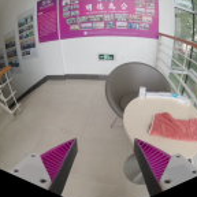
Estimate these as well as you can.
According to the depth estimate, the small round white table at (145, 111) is 0.73 meters from the camera.
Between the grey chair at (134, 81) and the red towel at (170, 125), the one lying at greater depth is the grey chair.
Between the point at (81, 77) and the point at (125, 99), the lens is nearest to the point at (125, 99).
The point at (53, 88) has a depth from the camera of 2.76 meters.
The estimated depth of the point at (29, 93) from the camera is 2.65 meters.
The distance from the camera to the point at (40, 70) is 3.03 meters.
